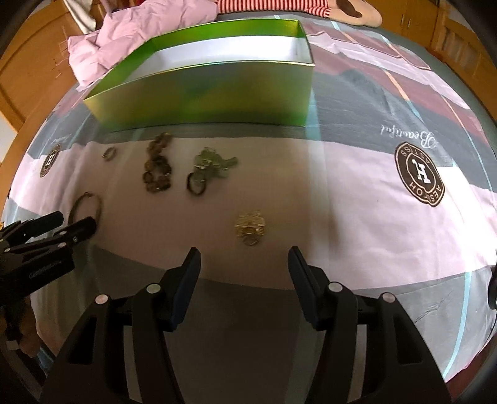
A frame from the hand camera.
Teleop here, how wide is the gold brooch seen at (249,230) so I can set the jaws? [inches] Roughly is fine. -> 1 in
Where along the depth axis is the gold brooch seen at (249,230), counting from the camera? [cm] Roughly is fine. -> 13 cm
